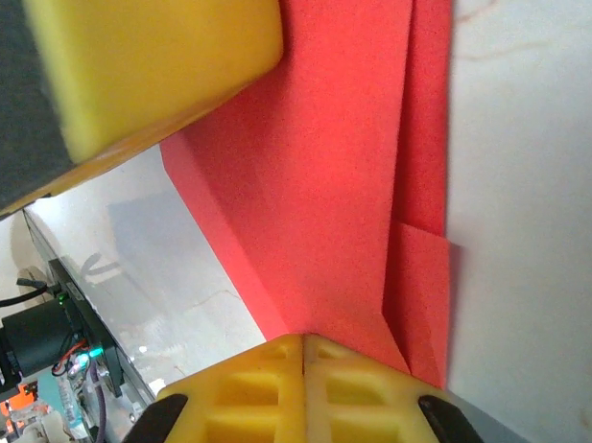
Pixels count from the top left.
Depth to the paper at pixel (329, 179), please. The depth is 2.8 inches.
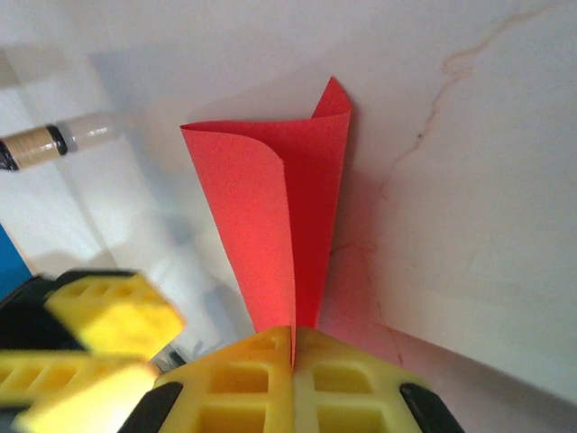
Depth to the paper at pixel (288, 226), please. The depth is 3.7 inches.
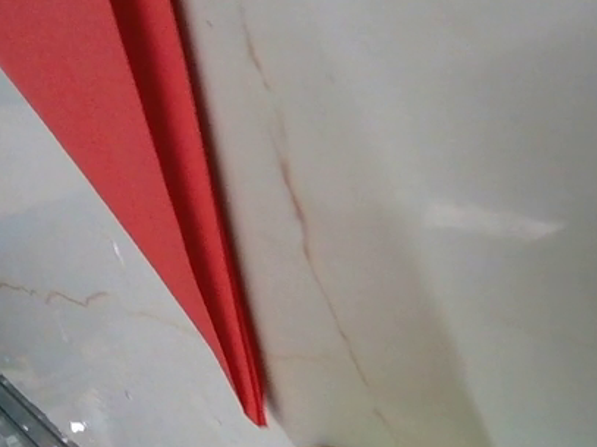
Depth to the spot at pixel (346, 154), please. The depth is 2.6 inches.
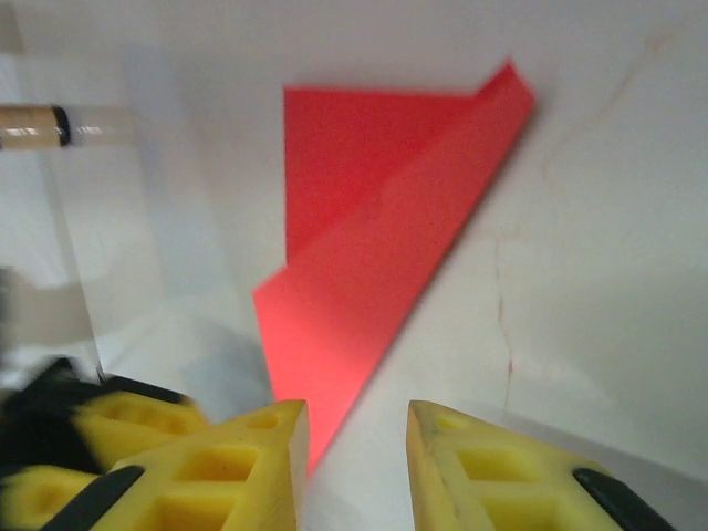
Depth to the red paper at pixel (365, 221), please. The depth is 5.3 inches.
